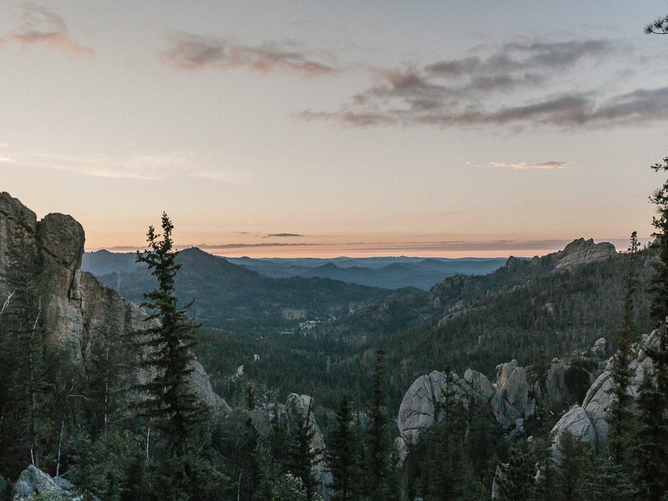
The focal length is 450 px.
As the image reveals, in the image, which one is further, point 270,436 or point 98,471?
point 270,436

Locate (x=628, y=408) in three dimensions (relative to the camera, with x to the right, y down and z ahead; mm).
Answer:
(17801, 9565, 25088)

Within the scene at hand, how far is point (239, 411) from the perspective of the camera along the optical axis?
166ft

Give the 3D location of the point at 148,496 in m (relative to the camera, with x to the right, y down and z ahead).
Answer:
(-14.19, 19.15, 36.20)

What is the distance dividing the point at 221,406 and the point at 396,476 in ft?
82.8

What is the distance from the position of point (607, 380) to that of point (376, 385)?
41.2m

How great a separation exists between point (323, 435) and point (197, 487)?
5685 centimetres

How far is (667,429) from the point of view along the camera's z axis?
2121cm

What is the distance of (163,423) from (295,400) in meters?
41.6

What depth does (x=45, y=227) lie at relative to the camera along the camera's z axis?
47.1 meters

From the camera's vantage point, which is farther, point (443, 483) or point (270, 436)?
point (270, 436)

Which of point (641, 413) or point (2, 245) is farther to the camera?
point (2, 245)

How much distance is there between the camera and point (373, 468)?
1630 inches

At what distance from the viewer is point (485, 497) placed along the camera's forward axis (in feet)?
134

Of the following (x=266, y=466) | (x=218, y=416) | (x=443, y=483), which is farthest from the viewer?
(x=218, y=416)

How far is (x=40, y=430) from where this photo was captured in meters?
33.3

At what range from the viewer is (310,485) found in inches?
1421

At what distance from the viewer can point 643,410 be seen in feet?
72.9

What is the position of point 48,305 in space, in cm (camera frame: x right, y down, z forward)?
(-2565, 517, 4433)

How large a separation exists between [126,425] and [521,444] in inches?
2022

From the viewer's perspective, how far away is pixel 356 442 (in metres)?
35.7

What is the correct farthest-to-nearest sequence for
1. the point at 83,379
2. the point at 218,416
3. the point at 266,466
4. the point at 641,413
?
the point at 218,416, the point at 83,379, the point at 266,466, the point at 641,413

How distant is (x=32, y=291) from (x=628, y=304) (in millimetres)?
42226
